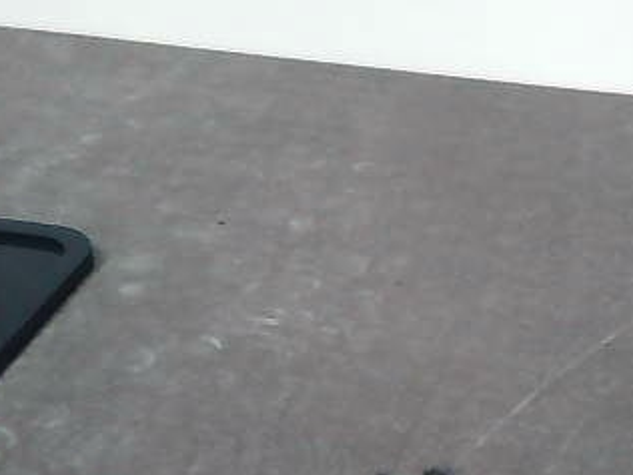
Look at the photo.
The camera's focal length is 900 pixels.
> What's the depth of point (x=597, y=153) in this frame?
22.9 inches
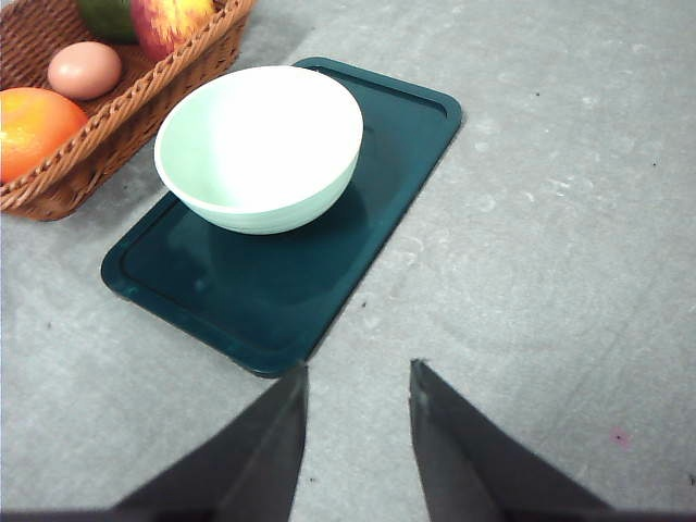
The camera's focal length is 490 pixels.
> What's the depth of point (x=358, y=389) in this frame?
11.2 inches
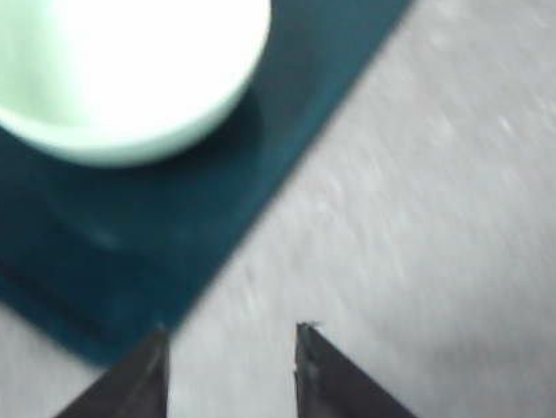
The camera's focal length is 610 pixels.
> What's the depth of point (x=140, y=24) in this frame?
11.8 inches
